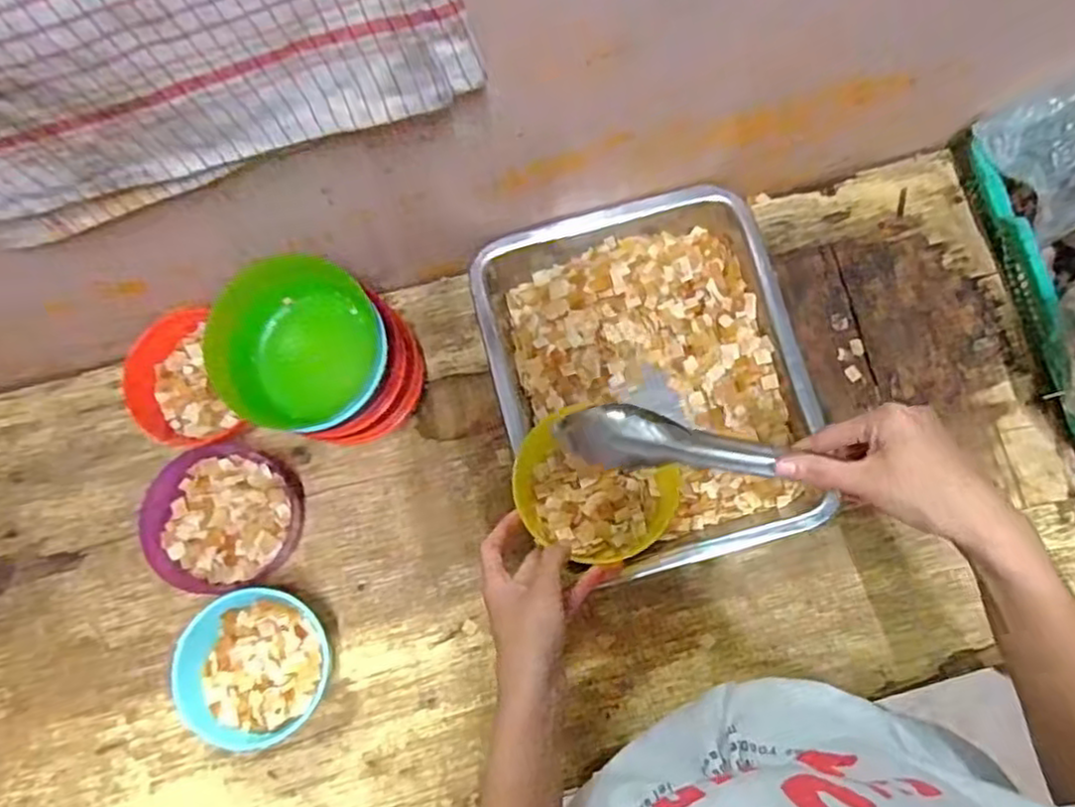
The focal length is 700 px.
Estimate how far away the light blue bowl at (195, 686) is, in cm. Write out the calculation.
Opposite edges: (250, 587), (250, 754)
True size ≈ 12.9 cm
Size in pixels = 754 - 587 = 167 px
Depth = focal length × true size / size in pixels = 700 × 12.9 / 167 = 54.1 cm
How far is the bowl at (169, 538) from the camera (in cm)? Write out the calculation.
Opposite edges: (137, 521), (303, 521)
True size ≈ 13.7 cm
Size in pixels = 303 - 137 = 166 px
Depth = focal length × true size / size in pixels = 700 × 13.7 / 166 = 57.8 cm
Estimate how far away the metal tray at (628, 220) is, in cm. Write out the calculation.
Opposite edges: (600, 209), (701, 565)
True size ≈ 31.1 cm
Size in pixels = √((701 - 600)² + (565 - 209)²) = 370 px
Depth = focal length × true size / size in pixels = 700 × 31.1 / 370 = 58.8 cm
